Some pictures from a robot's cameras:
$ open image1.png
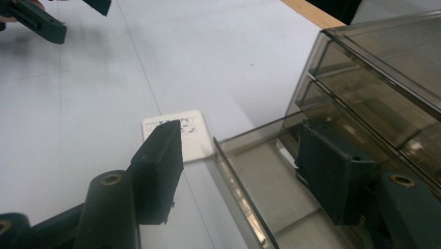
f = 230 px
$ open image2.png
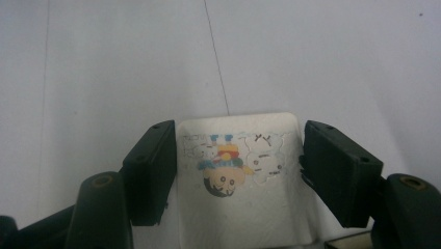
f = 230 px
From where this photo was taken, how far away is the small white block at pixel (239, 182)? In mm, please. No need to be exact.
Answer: 85
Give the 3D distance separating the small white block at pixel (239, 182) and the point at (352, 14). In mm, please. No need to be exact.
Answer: 128
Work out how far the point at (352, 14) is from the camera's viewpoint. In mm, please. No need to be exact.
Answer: 139
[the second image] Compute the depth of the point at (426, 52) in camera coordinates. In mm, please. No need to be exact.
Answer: 132
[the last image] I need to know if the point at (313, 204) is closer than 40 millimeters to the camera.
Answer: No.
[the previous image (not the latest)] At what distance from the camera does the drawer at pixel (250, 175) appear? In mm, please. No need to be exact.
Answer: 189
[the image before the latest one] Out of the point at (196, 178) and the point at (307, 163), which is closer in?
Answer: point at (307, 163)
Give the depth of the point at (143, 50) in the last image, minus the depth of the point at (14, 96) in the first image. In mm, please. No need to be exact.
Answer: -110
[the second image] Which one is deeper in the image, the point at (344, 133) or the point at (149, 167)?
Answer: point at (344, 133)
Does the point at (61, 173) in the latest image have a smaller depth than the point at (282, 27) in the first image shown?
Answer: Yes.
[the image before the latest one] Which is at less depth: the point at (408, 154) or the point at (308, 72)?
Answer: point at (408, 154)
